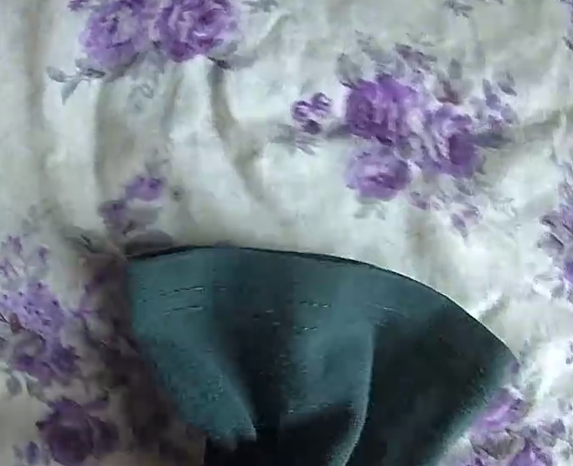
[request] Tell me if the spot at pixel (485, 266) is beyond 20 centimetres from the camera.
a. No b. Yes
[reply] a
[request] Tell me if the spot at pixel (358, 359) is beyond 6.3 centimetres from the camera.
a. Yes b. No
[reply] a
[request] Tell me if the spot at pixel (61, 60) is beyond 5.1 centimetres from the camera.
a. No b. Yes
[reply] b
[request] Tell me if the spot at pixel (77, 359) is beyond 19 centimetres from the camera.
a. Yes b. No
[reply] b
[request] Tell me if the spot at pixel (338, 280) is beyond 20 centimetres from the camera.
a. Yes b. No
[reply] b
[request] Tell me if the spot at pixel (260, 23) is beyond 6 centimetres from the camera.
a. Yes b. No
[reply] a
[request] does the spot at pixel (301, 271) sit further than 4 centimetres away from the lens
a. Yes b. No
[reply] a
